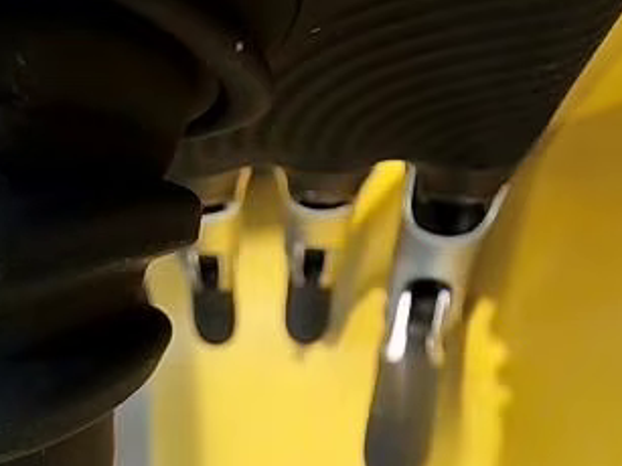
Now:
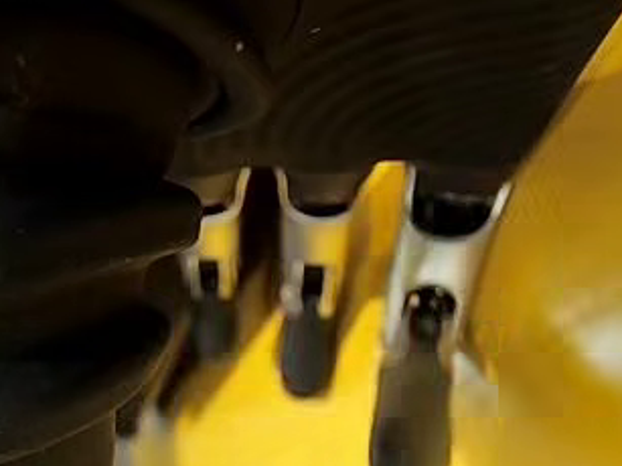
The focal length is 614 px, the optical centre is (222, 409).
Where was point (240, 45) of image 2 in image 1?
on the gripper
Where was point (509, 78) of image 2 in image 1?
on the gripper
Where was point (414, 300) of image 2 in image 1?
on the gripper
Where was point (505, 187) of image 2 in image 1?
on the gripper
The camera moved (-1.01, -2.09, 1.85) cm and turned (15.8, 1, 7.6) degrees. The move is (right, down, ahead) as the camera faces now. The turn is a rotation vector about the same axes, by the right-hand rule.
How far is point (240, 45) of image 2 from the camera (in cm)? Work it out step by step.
Same point in image 1: it moves with the camera, so can't triangulate
Depth by eye ≈ 4.8 cm
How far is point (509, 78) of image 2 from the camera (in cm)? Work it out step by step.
Same point in image 1: it moves with the camera, so can't triangulate
Depth by eye ≈ 6.1 cm
